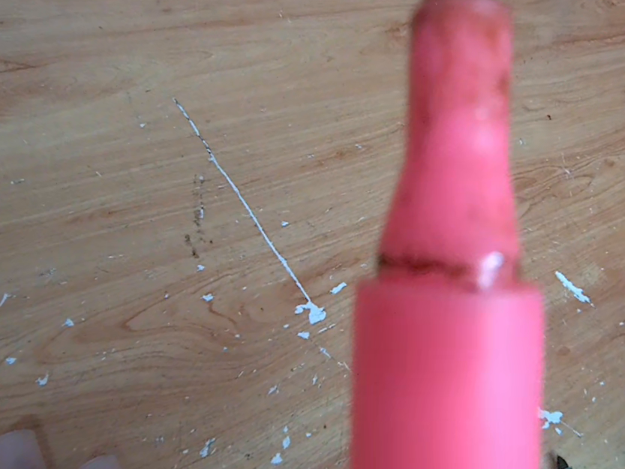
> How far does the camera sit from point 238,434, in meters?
0.255 meters
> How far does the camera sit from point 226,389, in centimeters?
26.7 centimeters
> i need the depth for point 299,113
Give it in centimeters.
37.8 centimeters
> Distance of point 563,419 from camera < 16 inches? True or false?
true
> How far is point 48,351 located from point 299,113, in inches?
8.1 inches
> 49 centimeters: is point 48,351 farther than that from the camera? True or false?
false
